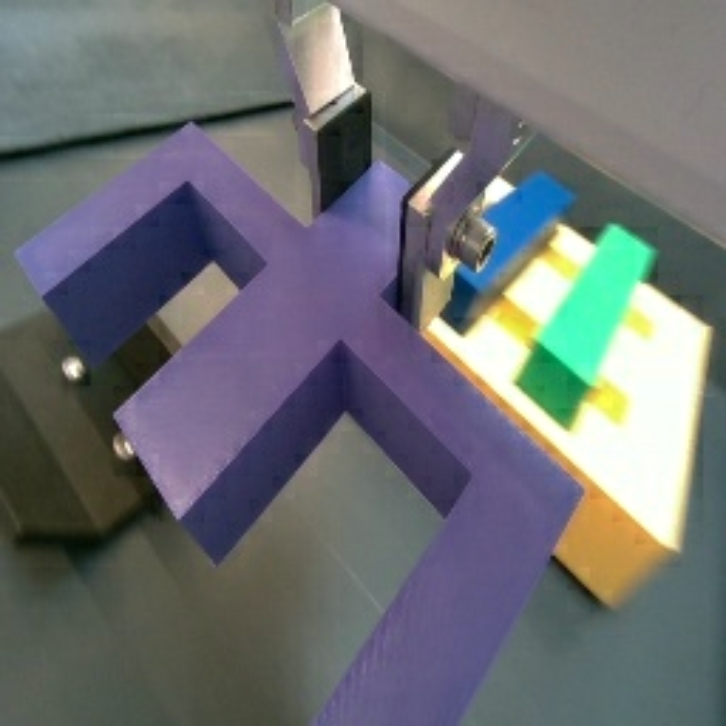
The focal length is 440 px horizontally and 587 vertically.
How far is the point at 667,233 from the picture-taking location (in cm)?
43.5

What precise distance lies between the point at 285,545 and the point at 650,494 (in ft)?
0.645

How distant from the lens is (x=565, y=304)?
0.275 m

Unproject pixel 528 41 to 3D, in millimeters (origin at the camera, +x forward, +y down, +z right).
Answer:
(62, -34, 25)

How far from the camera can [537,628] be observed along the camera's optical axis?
23.9cm

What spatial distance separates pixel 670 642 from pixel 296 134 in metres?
0.477

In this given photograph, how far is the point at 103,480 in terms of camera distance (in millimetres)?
214

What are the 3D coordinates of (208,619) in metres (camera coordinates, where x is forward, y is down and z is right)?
(0.198, 0.087, -0.066)

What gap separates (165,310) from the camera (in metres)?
0.297

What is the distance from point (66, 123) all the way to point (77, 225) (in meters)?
0.296

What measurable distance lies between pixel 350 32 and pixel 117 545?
55.3 centimetres

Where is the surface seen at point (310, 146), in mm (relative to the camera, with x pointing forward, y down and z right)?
(128, -47, -13)

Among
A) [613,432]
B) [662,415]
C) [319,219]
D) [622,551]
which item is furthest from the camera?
[662,415]

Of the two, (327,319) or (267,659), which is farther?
(267,659)

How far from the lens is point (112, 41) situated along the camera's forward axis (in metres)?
0.396

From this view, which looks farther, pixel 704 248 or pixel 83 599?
pixel 704 248

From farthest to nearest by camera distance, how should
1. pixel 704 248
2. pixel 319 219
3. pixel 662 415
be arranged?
1. pixel 704 248
2. pixel 662 415
3. pixel 319 219

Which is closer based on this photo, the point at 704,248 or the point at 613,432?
the point at 613,432

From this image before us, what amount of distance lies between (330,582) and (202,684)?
0.067 meters

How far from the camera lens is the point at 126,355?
24.6cm

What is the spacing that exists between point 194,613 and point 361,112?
0.173 meters

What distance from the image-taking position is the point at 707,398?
420mm

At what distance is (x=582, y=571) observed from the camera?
253mm
